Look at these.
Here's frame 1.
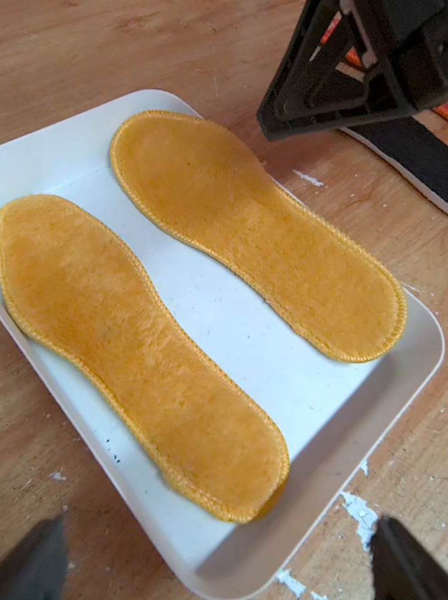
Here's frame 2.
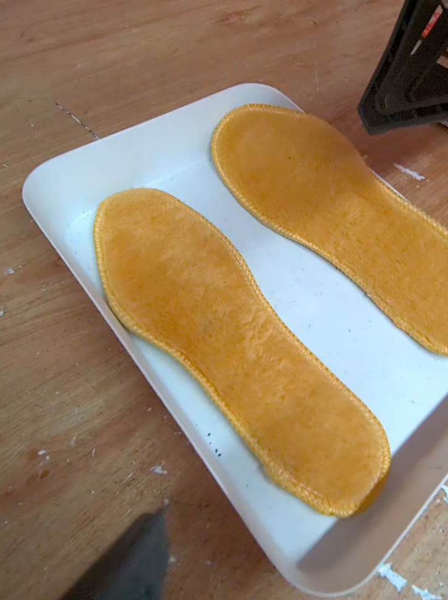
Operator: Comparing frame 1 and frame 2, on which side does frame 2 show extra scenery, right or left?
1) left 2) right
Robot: 1
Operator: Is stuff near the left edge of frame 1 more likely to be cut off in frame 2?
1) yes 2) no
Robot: 2
